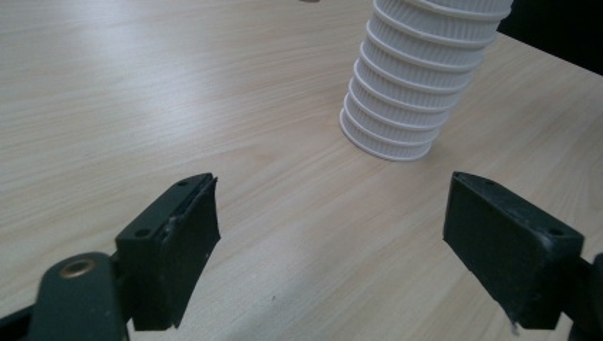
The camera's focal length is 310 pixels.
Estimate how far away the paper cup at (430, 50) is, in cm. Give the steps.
Actual size ≈ 7.0 cm
Endpoints: (368, 31), (478, 65)
Size in pixels = √((478 − 368)² + (65 − 31)²) = 115 px
Distance = focal length × actual size / size in pixels = 310 × 7.0 / 115 = 18.9 cm
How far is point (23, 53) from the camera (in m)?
0.259
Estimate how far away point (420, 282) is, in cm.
16.5
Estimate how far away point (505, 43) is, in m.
0.485
